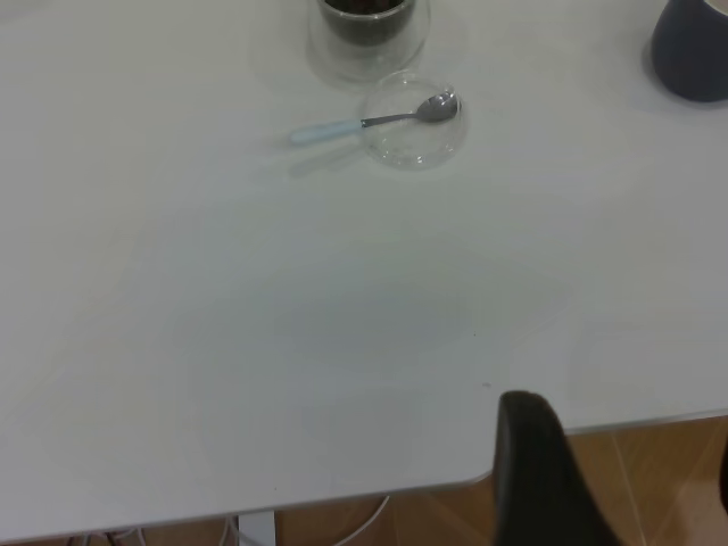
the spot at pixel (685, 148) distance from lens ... 0.55 m.
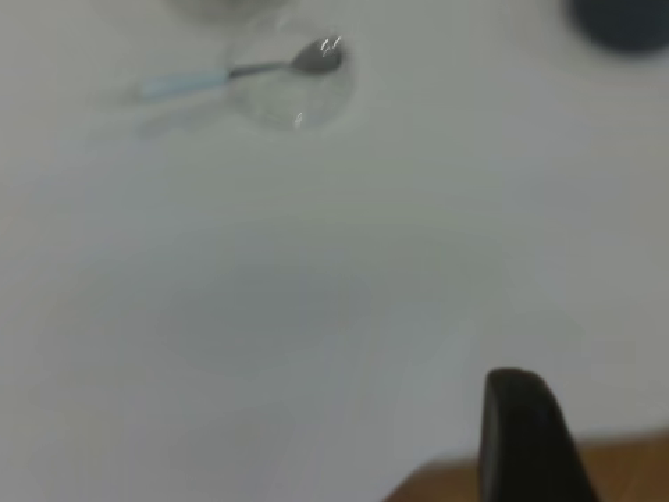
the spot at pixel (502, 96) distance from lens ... 0.57 m.
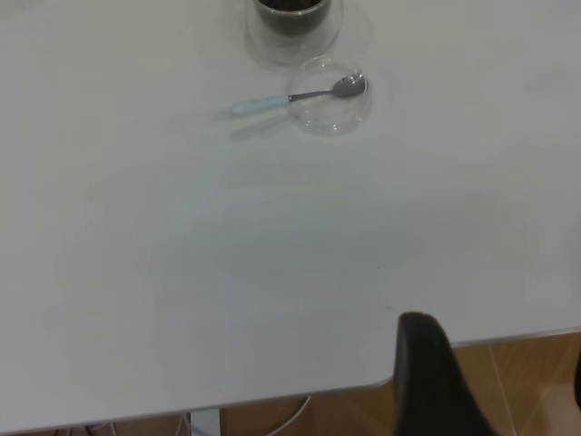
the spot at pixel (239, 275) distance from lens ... 0.50 m.
